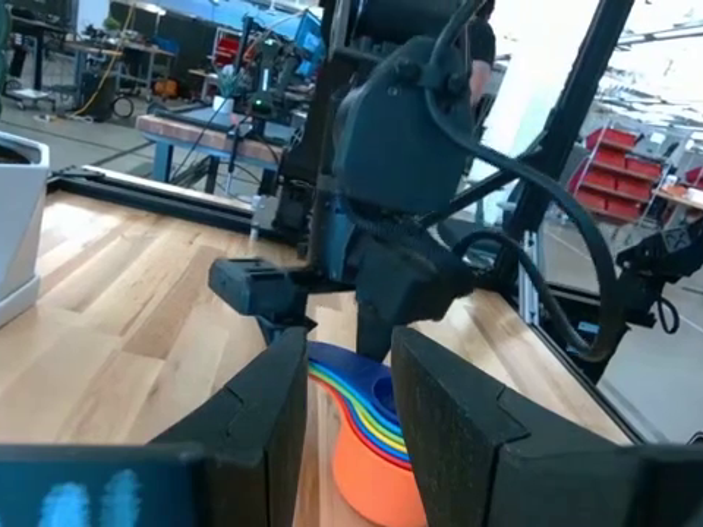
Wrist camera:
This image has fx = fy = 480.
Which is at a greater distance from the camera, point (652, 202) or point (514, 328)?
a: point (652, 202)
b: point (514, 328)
a: point (652, 202)
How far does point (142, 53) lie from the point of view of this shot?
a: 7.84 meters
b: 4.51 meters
b: 4.51 meters
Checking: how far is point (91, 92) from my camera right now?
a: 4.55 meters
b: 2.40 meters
a: 4.55 meters
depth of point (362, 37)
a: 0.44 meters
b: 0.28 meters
b: 0.28 meters
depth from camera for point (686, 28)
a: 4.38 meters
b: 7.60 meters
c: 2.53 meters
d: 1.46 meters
a: 4.38 meters
